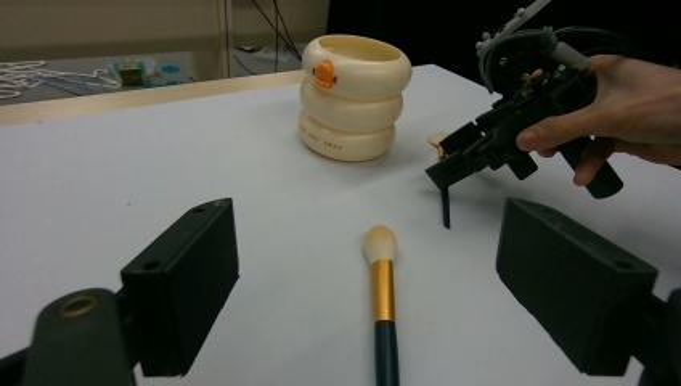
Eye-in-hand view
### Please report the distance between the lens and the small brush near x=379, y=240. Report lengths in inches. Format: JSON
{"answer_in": 9.8}

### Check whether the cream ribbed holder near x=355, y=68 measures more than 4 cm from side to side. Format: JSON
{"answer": true}

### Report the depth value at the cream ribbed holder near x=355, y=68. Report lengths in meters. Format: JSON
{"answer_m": 0.289}

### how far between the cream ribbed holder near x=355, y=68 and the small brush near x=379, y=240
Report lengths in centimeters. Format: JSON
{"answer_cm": 14.4}

